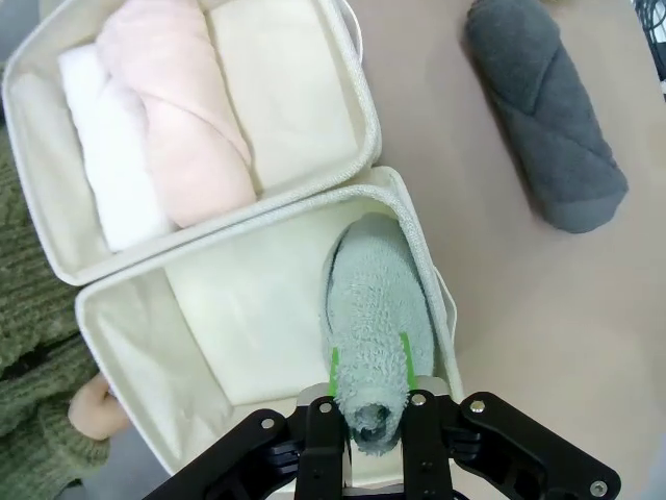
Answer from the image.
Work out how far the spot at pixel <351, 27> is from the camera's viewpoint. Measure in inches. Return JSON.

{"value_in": 11.9}

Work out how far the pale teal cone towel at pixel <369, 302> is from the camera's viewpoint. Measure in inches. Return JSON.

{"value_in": 5.8}

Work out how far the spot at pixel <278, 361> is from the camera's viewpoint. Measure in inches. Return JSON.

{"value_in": 15.6}

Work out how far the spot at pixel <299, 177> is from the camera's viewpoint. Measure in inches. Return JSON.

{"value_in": 13.4}

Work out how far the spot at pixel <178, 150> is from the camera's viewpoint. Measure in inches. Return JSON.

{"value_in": 10.8}

